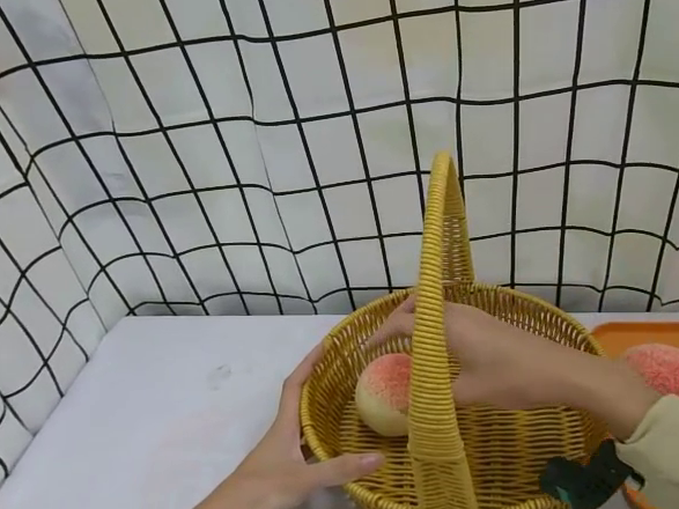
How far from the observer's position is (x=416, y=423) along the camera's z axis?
0.29 meters

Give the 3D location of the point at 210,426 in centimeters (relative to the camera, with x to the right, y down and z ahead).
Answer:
(-12.1, 18.2, 55.1)

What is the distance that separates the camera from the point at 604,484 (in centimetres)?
33.0

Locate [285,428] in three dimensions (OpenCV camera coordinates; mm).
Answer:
(-40, 149, 442)

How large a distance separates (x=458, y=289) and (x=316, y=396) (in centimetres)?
17.6

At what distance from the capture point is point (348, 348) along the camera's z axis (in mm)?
537

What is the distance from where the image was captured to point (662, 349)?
45.7 cm

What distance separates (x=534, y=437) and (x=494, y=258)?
224mm

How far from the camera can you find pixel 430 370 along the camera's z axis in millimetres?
283

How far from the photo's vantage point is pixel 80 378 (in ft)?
2.06

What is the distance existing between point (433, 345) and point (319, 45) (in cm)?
32.1

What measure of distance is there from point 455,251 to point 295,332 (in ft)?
0.78

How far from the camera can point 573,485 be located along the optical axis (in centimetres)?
33.8

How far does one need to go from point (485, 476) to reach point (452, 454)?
195 millimetres

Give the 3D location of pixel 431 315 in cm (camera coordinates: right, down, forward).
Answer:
(4.7, 3.4, 28.0)

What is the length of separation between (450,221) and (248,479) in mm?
277

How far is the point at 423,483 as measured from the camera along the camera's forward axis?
1.072 feet

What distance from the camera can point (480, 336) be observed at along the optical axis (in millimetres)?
361
